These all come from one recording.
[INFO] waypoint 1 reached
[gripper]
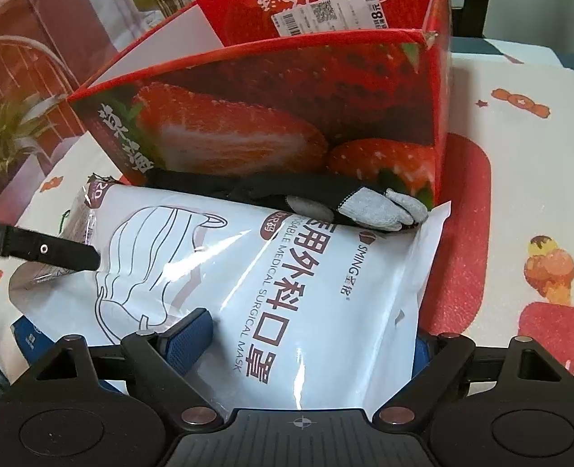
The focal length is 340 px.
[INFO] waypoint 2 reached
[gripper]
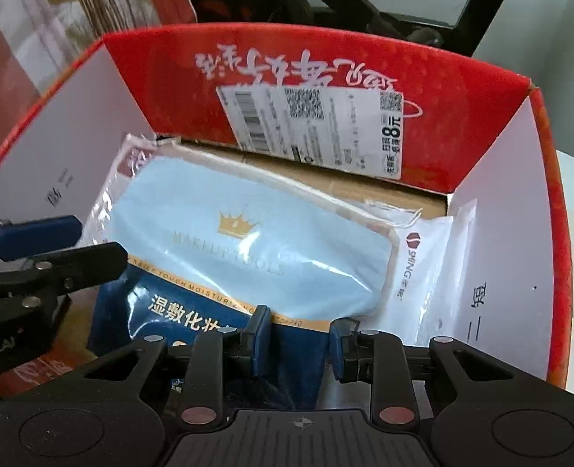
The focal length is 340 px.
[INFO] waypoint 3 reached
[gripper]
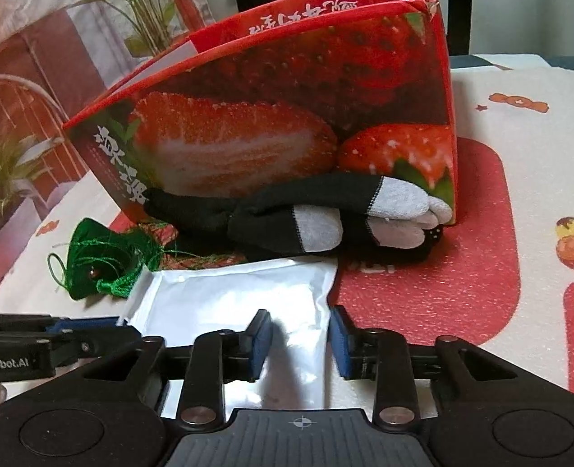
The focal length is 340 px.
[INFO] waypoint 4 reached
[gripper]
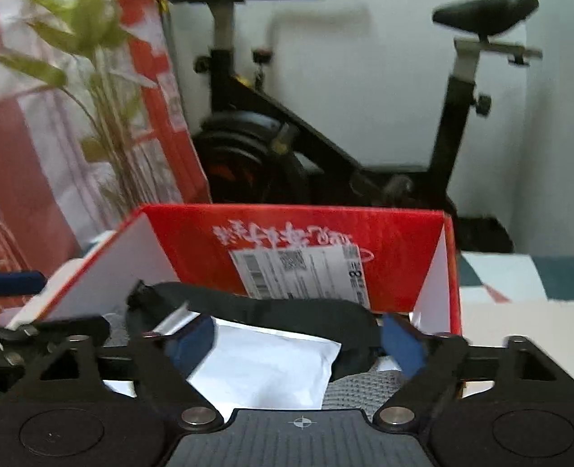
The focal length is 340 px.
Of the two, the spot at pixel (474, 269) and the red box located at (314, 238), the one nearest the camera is the red box located at (314, 238).
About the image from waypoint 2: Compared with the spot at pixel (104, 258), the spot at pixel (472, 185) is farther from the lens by 53 millimetres.
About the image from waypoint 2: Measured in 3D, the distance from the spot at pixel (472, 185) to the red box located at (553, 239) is 105 millimetres.
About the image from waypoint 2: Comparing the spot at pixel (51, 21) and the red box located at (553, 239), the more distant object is the spot at pixel (51, 21).
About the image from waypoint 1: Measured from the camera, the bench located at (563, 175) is 186 millimetres away.
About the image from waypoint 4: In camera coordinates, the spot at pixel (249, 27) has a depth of 962 millimetres.
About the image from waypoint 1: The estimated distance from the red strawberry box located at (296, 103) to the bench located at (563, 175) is 203 millimetres.
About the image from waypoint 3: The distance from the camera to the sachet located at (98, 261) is 248 millimetres.
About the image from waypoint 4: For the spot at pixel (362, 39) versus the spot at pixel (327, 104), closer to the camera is the spot at pixel (362, 39).
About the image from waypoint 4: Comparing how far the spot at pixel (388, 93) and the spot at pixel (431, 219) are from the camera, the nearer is the spot at pixel (431, 219).
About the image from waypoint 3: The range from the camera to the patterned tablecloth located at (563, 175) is 171 millimetres.
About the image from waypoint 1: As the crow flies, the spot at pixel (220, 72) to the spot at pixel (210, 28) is 294 millimetres.
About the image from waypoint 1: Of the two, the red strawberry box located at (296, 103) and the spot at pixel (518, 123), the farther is the spot at pixel (518, 123).
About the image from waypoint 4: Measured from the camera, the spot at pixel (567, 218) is 524 millimetres away.
